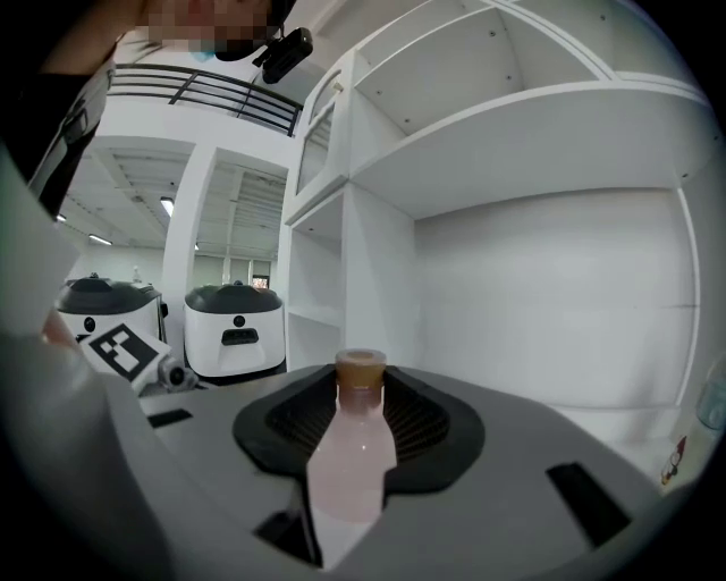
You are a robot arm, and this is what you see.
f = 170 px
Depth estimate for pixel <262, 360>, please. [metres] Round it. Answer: 0.74 m.
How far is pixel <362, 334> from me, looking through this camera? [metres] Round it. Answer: 0.30 m.
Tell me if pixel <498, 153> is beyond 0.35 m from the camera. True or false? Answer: False.
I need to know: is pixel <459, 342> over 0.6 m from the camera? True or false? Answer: False.
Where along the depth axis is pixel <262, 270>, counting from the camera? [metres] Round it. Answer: 5.82 m.
